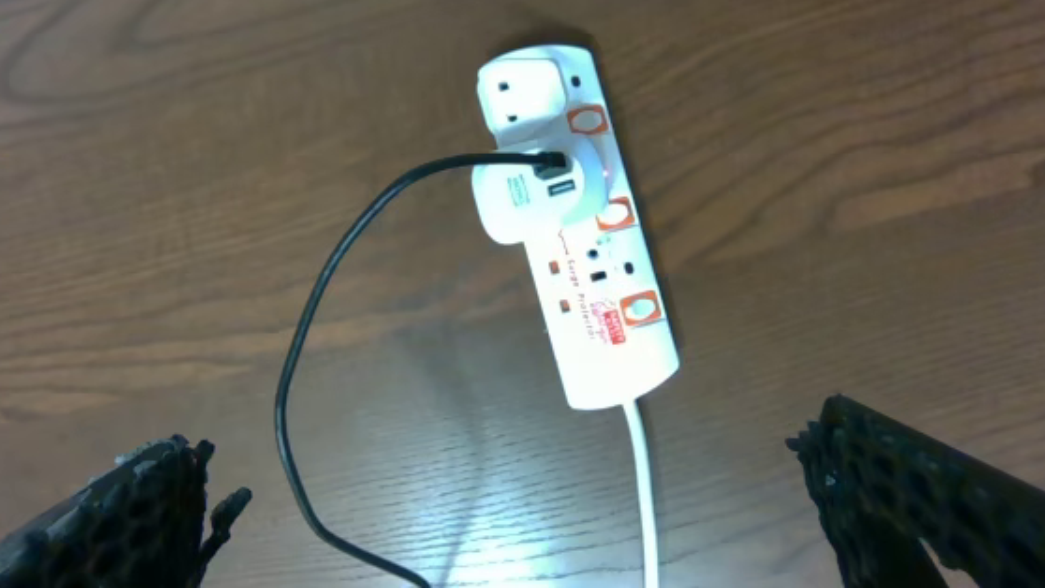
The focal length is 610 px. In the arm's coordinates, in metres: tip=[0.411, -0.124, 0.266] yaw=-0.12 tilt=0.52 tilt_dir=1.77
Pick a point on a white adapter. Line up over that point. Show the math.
White adapter: at (566, 212)
Spot straight below the gripper: (563, 337)
Gap right in the image: about 0.004 m
Gap up in the image: about 0.066 m
Image right, in the arm's axes = (cos(yaw), sin(yaw)) = (cos(-0.12), sin(-0.12)) = (0.993, -0.120)
Image up, in the arm's axes = (-sin(yaw), cos(yaw)) = (0.120, 0.993)
Move = gap right * image right + gap up * image up = 0.004 * (0.993, -0.120) + 0.066 * (0.120, 0.993) = (0.012, 0.065) m
Target = tip + move = (0.411, -0.124) + (0.012, 0.065) = (0.423, -0.059) m
Length of the move = sqrt(0.012^2 + 0.065^2) = 0.066 m
Lined up before the move (within 0.02 m)? 0.066 >= 0.02, so no
